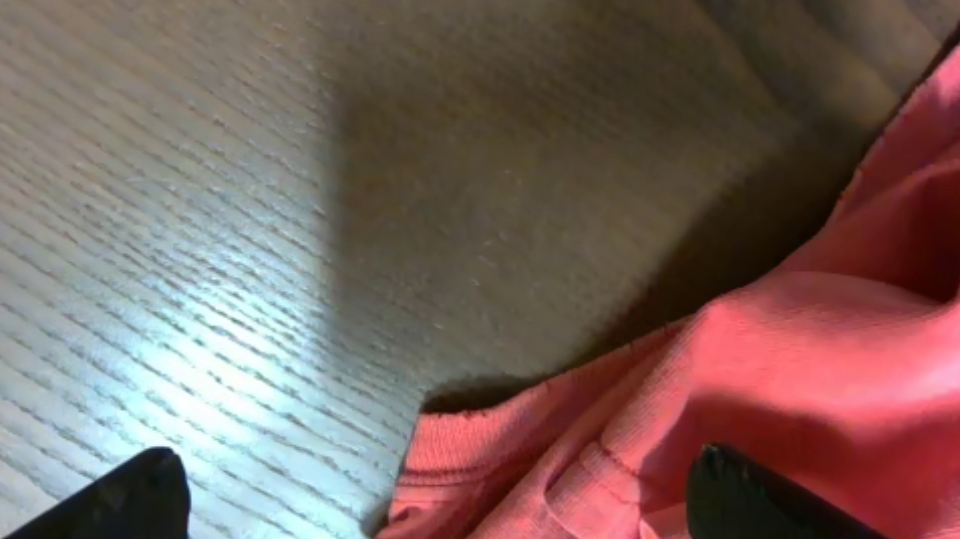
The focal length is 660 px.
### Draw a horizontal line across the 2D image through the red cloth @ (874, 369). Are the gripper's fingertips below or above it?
In the 2D image, the gripper's fingertips are below the red cloth @ (874, 369).

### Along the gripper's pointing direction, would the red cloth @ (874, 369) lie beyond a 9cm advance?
no

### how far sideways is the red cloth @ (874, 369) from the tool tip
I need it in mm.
Looks like 93mm right.

